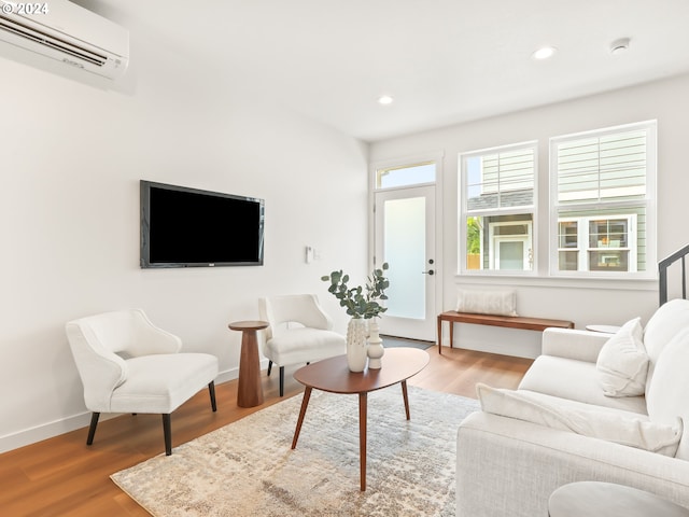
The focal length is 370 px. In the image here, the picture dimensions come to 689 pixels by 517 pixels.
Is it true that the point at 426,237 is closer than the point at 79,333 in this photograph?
No

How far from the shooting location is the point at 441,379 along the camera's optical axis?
11.3 feet

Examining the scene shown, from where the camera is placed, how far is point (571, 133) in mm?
3902

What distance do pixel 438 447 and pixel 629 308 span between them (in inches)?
106

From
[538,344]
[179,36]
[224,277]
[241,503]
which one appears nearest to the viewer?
[241,503]

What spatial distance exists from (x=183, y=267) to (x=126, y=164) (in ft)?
2.89

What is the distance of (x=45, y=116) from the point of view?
7.64ft

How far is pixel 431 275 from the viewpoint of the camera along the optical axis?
4.85m

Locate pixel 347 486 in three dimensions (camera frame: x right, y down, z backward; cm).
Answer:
(1, 111, -183)

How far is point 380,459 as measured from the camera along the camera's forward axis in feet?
6.77

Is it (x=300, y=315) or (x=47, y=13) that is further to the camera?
(x=300, y=315)

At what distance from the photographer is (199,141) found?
3.20 m

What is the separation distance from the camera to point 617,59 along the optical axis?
3068 millimetres

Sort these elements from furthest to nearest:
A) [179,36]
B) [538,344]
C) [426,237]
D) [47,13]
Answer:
[426,237], [538,344], [179,36], [47,13]

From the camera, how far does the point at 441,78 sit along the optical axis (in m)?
3.38

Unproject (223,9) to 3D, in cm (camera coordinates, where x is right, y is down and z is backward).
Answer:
(-78, -161, -242)

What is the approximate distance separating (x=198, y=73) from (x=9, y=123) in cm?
144

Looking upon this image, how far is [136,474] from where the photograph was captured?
1.92m

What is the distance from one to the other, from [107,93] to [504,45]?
9.57ft

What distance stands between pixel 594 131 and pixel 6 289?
5021 mm

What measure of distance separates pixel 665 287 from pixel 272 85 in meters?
3.85

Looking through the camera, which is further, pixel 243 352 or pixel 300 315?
pixel 300 315

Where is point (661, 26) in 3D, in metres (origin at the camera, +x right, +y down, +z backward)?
(2.22, -1.62, -2.62)
